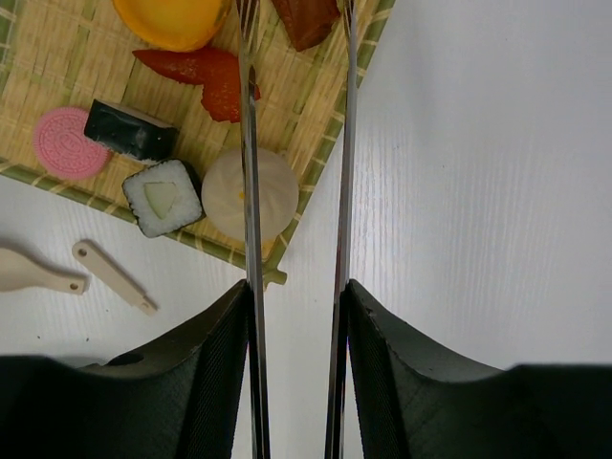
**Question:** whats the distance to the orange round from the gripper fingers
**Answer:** 16.2 cm.

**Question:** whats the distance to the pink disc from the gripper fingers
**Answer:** 17.8 cm.

